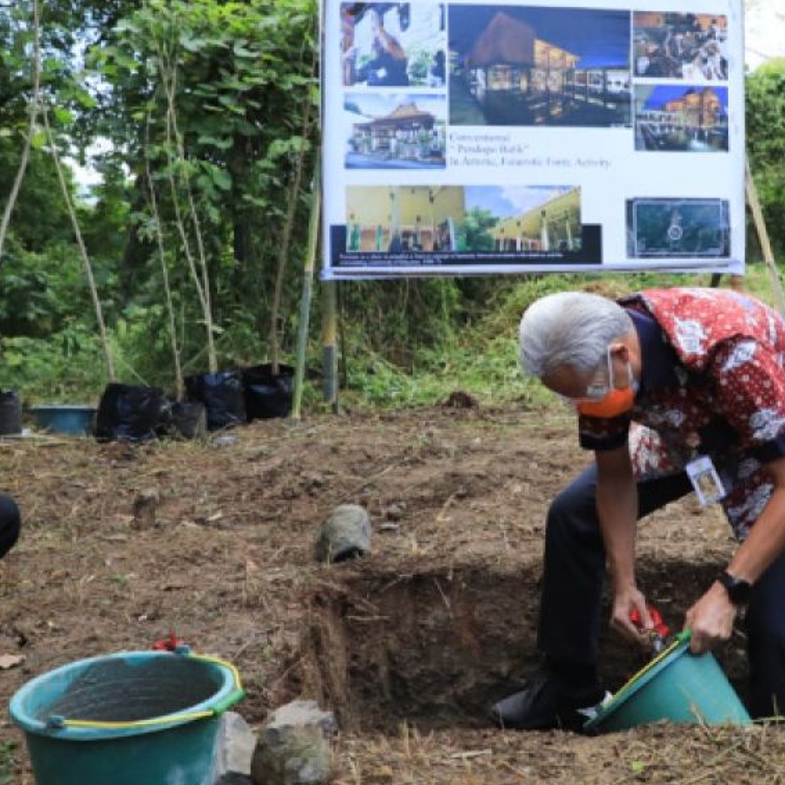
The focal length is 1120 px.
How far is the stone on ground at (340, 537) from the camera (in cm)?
359.5
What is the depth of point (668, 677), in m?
2.428
